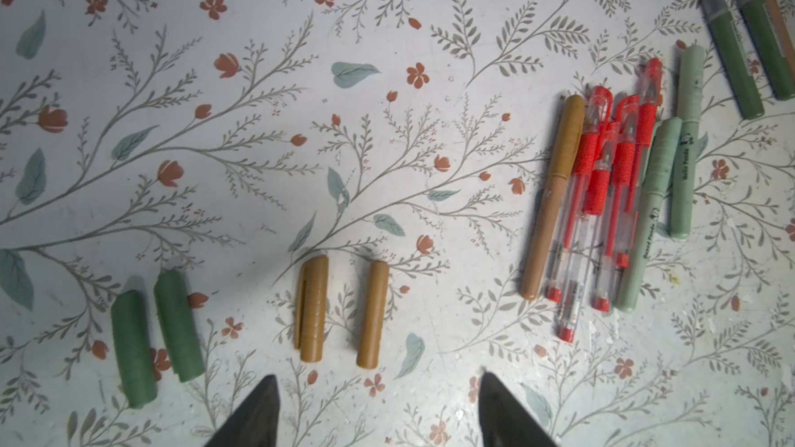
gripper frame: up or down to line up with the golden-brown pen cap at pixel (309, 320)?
down
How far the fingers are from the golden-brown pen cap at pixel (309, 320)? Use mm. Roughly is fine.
88 mm
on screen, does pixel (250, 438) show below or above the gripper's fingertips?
below
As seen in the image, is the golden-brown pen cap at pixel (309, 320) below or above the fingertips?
above
